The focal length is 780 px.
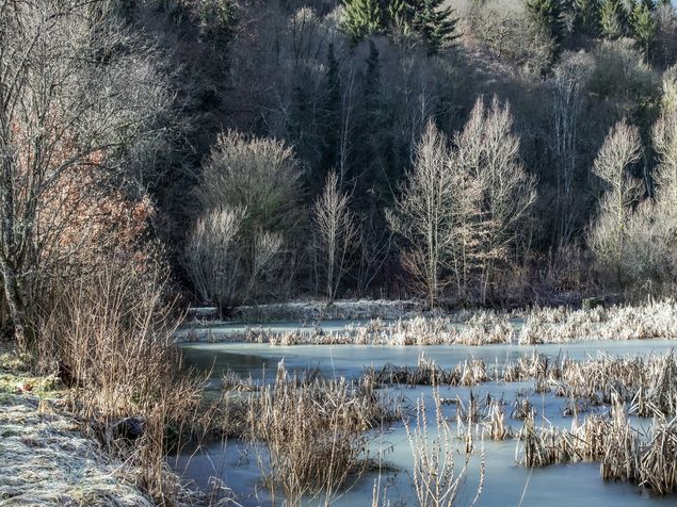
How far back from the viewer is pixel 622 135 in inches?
1237

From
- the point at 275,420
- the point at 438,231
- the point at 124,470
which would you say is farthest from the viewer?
the point at 438,231

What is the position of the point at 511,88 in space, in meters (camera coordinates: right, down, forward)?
(9.80, -9.34, 43.62)

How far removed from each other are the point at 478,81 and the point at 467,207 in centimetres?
1651

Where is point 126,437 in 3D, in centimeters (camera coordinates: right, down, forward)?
(-214, 186, 803)

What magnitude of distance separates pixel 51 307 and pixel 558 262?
25.1 metres

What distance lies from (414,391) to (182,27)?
29.8 meters

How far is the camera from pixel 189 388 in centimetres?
875

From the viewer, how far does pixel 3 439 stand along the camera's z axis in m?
6.82

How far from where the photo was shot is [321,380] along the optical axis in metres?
11.0

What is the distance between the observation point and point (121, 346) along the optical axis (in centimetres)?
899

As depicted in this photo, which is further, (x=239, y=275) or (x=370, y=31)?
(x=370, y=31)

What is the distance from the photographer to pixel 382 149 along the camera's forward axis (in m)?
38.7

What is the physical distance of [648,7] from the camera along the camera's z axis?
56790 mm

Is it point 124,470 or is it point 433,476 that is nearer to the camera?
point 433,476

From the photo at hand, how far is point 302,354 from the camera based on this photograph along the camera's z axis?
688 inches

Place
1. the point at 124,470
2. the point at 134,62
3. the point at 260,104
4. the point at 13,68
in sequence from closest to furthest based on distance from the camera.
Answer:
1. the point at 124,470
2. the point at 13,68
3. the point at 134,62
4. the point at 260,104

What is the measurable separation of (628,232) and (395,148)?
13657 mm

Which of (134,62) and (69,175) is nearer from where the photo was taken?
(69,175)

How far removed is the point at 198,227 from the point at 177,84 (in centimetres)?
818

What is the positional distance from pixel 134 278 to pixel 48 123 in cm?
299

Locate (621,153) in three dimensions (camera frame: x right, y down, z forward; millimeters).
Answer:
(11436, -4035, 30956)

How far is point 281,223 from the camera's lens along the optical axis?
29434 mm
